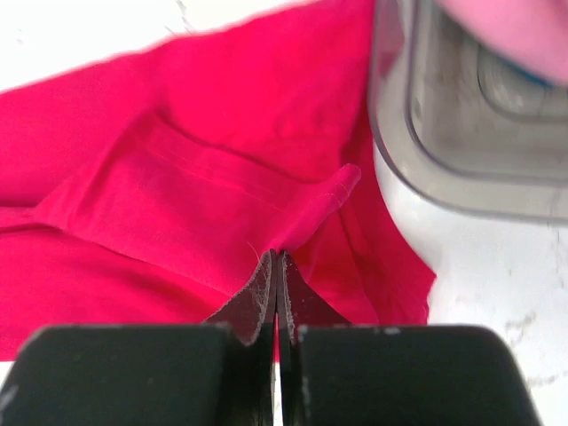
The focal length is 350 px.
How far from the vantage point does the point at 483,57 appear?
0.198 metres

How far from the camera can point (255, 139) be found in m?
0.229

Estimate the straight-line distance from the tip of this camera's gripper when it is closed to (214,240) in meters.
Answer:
0.085

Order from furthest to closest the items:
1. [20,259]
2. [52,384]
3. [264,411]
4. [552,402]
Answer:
1. [20,259]
2. [552,402]
3. [264,411]
4. [52,384]

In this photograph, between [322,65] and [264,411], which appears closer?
[264,411]

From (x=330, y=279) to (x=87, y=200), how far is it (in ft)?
0.590

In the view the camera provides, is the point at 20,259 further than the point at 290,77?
Yes

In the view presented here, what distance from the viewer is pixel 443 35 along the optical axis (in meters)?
0.203

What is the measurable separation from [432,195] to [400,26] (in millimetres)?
105

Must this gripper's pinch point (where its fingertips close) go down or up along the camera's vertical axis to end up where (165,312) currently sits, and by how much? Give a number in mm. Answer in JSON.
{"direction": "down", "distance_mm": 46}

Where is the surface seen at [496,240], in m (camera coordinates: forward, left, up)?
(0.198, -0.123, -0.016)

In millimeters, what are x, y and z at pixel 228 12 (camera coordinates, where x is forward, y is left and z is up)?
(239, 37, 140)

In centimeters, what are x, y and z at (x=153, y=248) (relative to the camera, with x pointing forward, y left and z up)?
(23.1, 8.6, -2.3)

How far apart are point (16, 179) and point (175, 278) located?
0.166 meters

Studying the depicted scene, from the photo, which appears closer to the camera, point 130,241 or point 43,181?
point 130,241

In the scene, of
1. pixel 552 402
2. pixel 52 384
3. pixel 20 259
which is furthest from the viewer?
pixel 20 259

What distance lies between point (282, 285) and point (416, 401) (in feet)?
0.254

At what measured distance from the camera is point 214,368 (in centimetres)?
3.2

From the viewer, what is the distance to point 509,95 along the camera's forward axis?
0.194 m

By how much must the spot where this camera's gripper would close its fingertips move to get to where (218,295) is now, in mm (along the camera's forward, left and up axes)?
(78, 40, -33)

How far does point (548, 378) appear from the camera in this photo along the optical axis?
7.51 inches

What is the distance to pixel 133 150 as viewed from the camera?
0.811 feet

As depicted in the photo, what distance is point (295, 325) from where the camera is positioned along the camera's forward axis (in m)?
0.076

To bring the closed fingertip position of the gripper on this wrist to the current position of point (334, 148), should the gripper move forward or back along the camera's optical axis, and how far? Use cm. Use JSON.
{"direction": "forward", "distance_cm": 6.7}

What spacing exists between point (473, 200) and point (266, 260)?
134 mm

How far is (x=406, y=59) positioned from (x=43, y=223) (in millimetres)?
282

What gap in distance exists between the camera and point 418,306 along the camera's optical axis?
0.203 metres
